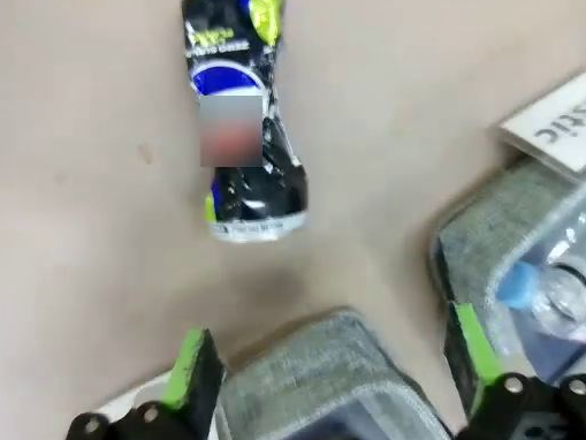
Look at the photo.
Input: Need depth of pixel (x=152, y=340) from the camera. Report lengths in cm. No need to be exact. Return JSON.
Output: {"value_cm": 26}
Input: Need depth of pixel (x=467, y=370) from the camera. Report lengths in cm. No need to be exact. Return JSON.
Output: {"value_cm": 11}
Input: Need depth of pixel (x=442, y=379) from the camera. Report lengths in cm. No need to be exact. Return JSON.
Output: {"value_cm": 30}
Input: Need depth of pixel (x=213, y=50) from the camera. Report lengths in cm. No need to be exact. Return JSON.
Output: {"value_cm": 19}
